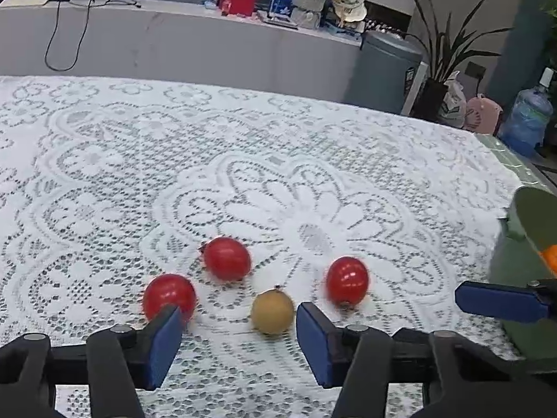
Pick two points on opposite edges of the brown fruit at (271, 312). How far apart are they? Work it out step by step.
Actual span ≈ 2.7 cm
Opposite edges: (264, 292), (280, 334)
Apparent span = √((280 − 264)² + (334 − 292)²) = 45 px
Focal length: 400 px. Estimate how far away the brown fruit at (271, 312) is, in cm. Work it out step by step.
Depth = focal length × actual span ÷ apparent span = 400 × 2.7 ÷ 45 = 24.0 cm
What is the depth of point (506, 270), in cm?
25.5
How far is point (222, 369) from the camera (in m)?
0.209
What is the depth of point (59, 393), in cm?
17.4
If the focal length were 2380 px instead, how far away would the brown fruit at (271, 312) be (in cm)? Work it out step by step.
Depth = focal length × actual span ÷ apparent span = 2380 × 2.7 ÷ 45 = 142.8 cm
